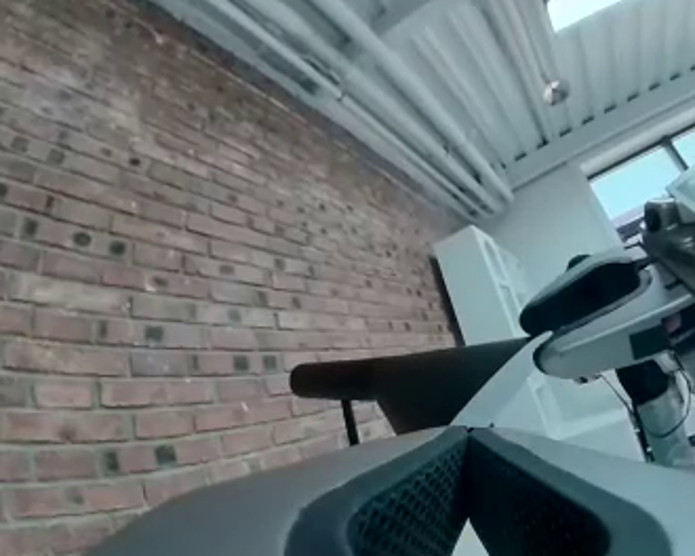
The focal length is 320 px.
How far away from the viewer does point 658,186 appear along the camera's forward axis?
6.258 ft

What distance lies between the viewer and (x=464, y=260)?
162.0 centimetres

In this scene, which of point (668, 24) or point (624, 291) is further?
point (668, 24)

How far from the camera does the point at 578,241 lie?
85.31 inches

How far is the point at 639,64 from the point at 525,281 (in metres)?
2.13

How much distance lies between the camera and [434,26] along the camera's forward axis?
4.924ft

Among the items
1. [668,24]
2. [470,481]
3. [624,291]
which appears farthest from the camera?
[668,24]

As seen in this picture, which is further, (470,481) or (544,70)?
(544,70)

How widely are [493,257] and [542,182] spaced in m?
1.49

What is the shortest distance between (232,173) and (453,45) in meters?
1.57

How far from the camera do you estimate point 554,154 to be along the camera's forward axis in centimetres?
237.9

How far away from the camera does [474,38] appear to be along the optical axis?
156.3 centimetres

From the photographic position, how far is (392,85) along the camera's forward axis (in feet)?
5.50

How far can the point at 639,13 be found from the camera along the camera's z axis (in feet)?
3.82

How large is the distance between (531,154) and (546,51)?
1.13 metres

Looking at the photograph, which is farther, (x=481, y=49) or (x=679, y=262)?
(x=481, y=49)

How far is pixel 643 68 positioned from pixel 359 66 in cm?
239.9

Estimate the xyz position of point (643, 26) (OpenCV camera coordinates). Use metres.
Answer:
(1.924, -1.904, 1.239)

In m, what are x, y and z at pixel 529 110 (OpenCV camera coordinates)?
(1.385, -1.404, 2.101)

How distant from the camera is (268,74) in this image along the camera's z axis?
4.469ft

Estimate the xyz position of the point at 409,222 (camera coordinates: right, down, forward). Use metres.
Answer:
(0.344, -0.323, 1.797)

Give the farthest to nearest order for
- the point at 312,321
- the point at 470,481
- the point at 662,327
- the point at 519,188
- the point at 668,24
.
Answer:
the point at 519,188
the point at 668,24
the point at 312,321
the point at 662,327
the point at 470,481

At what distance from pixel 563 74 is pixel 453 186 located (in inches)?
49.10
